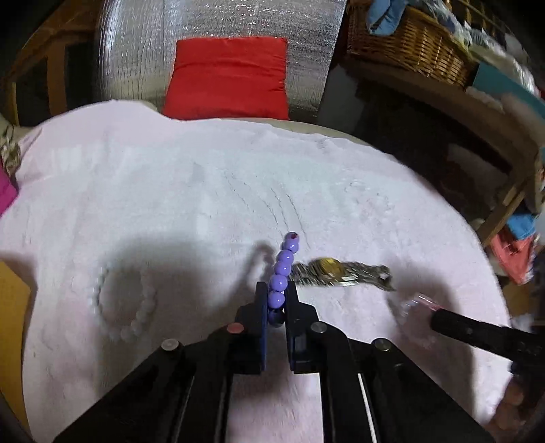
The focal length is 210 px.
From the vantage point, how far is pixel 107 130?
11.45 inches

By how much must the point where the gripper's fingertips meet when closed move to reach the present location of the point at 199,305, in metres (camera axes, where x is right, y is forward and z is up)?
(-0.049, 0.001, -0.014)

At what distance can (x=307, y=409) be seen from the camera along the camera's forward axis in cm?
9.5

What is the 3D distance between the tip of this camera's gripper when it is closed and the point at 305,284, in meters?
0.039

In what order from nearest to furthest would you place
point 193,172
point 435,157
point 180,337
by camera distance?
point 180,337
point 193,172
point 435,157

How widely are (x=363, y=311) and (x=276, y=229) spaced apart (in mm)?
107

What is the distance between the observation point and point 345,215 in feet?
0.749

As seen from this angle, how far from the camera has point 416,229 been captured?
240mm

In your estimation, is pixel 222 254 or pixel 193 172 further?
pixel 193 172

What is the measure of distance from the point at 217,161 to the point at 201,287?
0.191 metres

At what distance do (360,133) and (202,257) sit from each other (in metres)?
1.034

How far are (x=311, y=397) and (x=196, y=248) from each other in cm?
14.1

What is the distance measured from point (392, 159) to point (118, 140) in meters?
0.595

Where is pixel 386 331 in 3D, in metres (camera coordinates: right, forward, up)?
(0.094, 0.140, -0.080)

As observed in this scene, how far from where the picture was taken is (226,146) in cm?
30.8

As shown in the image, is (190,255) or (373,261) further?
(373,261)

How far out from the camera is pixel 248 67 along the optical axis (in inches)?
20.47

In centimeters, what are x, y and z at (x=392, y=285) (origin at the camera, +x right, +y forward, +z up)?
(11.7, 17.4, -4.9)

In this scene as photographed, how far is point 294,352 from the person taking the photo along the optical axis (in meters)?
0.071

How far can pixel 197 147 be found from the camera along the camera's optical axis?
0.302m

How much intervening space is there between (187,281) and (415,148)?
2.956ft

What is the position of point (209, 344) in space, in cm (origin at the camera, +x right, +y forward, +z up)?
(-2.4, 7.0, -4.3)

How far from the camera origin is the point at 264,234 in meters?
0.187

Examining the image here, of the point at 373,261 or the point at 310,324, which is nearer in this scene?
the point at 310,324

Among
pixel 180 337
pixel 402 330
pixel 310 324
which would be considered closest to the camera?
pixel 310 324

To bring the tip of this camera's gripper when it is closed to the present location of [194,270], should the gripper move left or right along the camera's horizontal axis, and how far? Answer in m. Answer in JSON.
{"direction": "left", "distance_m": 0.059}

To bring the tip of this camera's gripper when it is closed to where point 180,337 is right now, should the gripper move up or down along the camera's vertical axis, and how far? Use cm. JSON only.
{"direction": "down", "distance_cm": 3.2}
